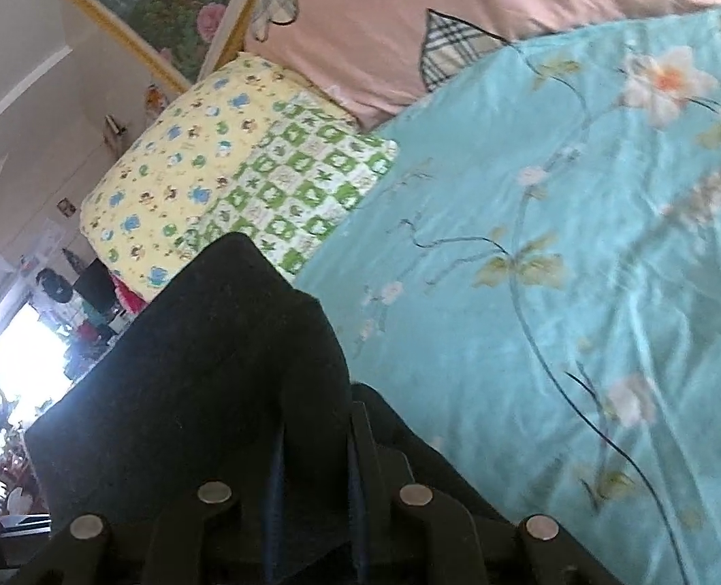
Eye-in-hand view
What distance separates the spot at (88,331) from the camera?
258.9 cm
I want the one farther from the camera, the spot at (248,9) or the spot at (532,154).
the spot at (248,9)
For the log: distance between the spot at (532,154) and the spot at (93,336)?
305.3 cm
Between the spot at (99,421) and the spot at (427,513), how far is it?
10.8 cm
